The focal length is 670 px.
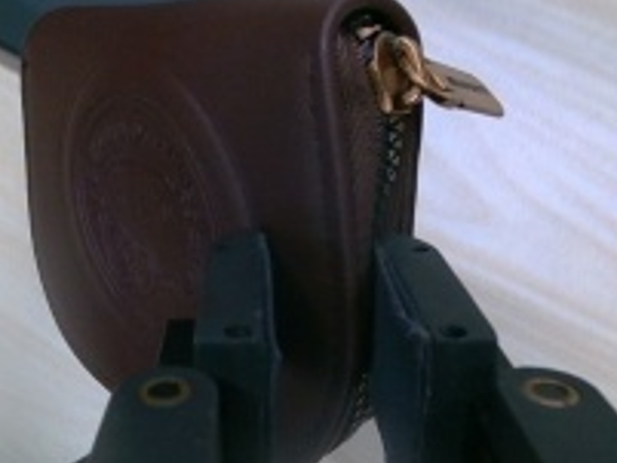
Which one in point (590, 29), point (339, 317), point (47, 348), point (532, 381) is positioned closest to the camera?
point (532, 381)

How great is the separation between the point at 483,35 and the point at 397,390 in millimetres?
193

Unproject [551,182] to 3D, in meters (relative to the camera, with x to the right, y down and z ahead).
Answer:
(0.087, -0.018, 0.248)

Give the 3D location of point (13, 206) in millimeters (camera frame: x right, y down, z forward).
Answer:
(-121, -10, 264)

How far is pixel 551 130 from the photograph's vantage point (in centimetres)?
24.7

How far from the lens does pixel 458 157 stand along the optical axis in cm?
25.0

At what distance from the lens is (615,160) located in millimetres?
246

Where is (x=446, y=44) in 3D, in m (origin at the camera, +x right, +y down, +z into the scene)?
(0.050, -0.068, 0.249)

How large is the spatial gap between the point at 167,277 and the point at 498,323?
0.521ft

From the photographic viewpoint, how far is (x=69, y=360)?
26.5 centimetres

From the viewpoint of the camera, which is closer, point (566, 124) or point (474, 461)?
point (474, 461)

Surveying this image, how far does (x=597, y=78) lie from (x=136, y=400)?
0.225 meters

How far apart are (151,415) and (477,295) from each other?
202 mm

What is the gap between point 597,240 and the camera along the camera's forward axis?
0.248 m

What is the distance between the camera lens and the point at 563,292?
25.0 cm

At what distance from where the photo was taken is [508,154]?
0.249m

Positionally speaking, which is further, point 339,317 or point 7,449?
point 7,449

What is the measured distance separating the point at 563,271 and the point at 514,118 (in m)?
0.058

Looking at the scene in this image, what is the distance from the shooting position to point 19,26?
260 millimetres

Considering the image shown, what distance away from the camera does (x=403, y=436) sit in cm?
8.3

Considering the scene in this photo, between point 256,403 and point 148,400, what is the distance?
0.044 ft

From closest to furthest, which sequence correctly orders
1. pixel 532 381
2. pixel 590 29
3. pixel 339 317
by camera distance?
pixel 532 381 → pixel 339 317 → pixel 590 29
